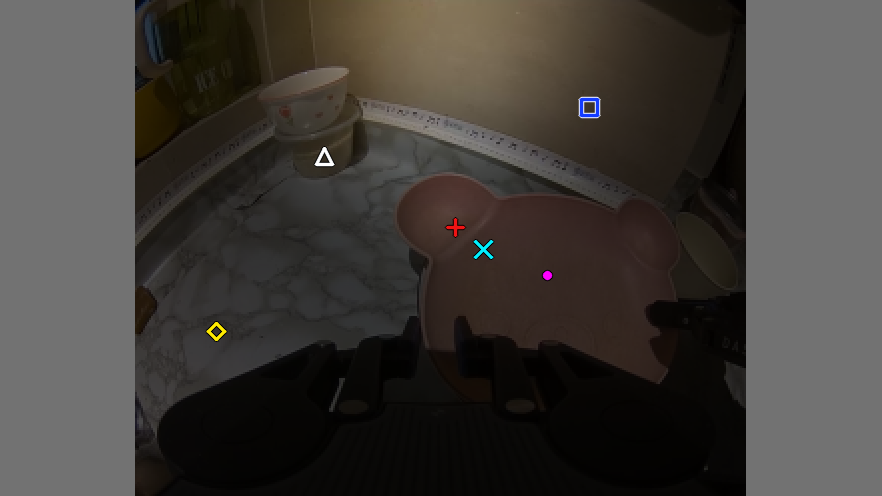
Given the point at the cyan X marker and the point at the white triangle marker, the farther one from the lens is the point at the white triangle marker.
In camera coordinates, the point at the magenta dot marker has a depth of 0.199 m.
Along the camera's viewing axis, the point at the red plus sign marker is 0.198 m out.
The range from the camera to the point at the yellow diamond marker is 0.198 m.
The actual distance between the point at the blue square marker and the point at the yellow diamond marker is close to 0.402 m.
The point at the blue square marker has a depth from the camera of 0.211 m.
